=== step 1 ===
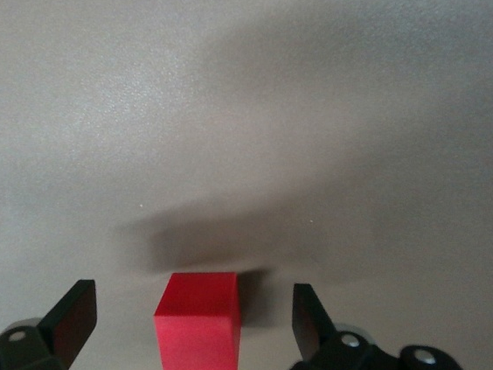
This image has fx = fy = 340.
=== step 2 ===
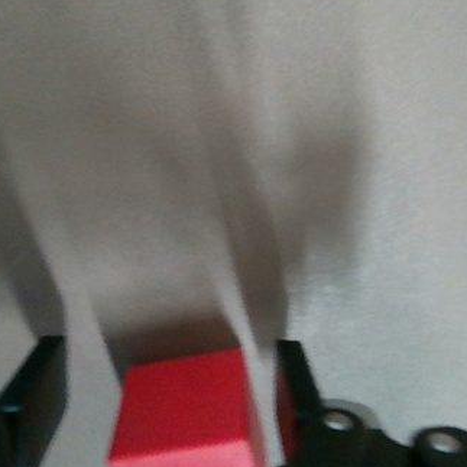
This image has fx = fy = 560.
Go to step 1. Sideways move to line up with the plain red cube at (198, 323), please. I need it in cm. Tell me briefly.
0.3 cm right, approximately.

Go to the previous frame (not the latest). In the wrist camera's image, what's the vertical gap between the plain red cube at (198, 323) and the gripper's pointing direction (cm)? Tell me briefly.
Shift 0.3 cm down to line up.

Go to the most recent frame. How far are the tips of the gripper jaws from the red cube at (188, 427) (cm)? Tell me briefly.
I'd put it at 3.6 cm.

